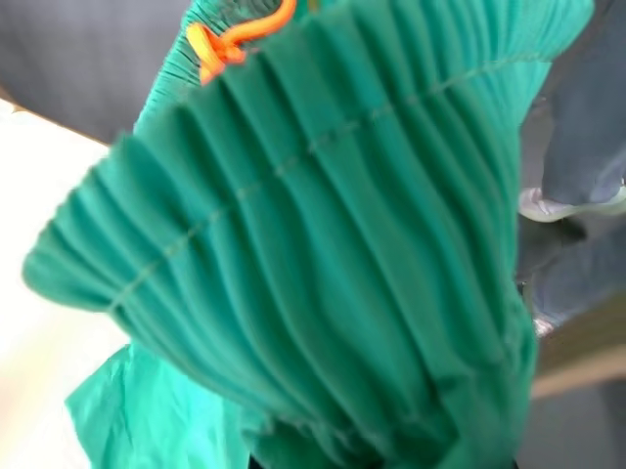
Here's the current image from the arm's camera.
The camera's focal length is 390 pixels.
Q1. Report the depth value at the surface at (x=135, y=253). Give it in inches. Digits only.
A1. 2.5

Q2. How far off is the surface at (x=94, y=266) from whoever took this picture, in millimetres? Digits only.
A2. 65

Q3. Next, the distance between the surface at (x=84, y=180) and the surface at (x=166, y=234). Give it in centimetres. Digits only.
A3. 1.7

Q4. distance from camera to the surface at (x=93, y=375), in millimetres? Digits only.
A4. 185

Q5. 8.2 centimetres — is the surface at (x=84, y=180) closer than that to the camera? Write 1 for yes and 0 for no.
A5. 1

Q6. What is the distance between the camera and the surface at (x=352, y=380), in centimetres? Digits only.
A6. 5.8

